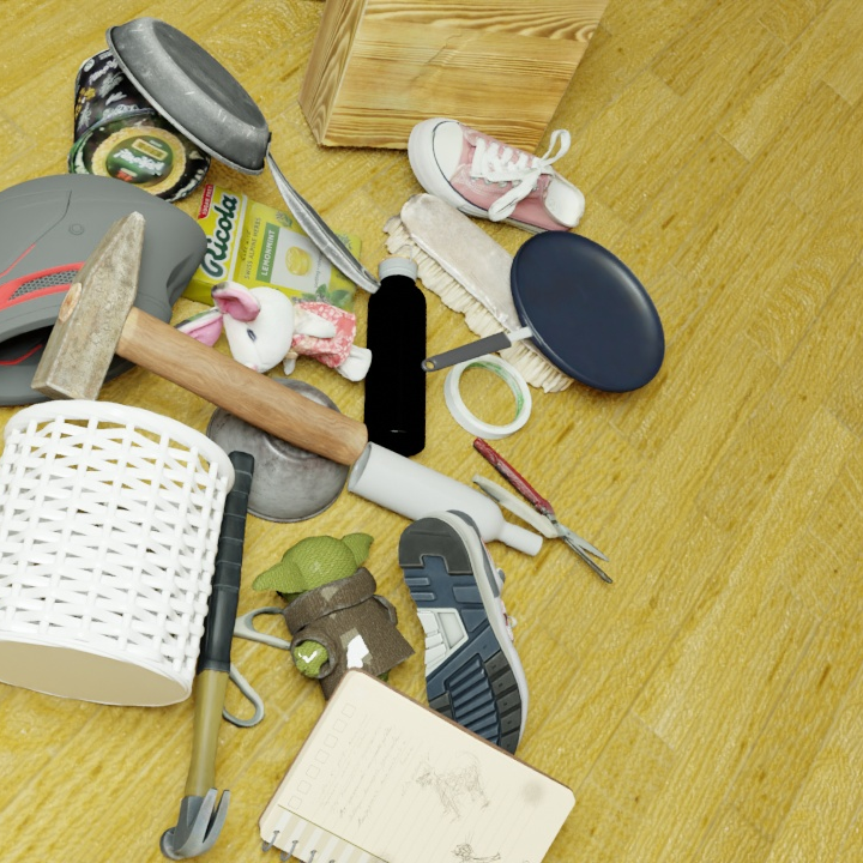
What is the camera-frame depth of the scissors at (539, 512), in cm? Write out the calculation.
Opposite edges: (473, 440), (604, 561)
Actual size parallel to the image plane: about 17.7 cm
Apparent size = sqrt((604 - 473)^2 + (561 - 440)^2) = 178 px
Focal length: about 1100 px
Depth = focal length * actual size / apparent size = 1100 * 17.7 / 178 = 109.4 cm
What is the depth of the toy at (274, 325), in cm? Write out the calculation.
Opposite edges: (177, 325), (365, 377)
Actual size parallel to the image plane: about 18.4 cm
Apparent size = sqrt((365 - 177)^2 + (377 - 325)^2) = 195 px
Depth = focal length * actual size / apparent size = 1100 * 18.4 / 195 = 103.8 cm
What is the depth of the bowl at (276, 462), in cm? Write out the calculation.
Opposite edges: (273, 379), (336, 498)
Actual size parallel to the image plane: about 12.7 cm
Apparent size = sqrt((336 - 273)^2 + (498 - 379)^2) = 135 px
Depth = focal length * actual size / apparent size = 1100 * 12.7 / 135 = 103.5 cm
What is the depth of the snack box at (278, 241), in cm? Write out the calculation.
Opposite edges: (183, 294), (356, 292)
Actual size parallel to the image plane: about 17.6 cm
Apparent size = sqrt((356 - 183)^2 + (294 - 292)^2) = 173 px
Depth = focal length * actual size / apparent size = 1100 * 17.6 / 173 = 111.9 cm
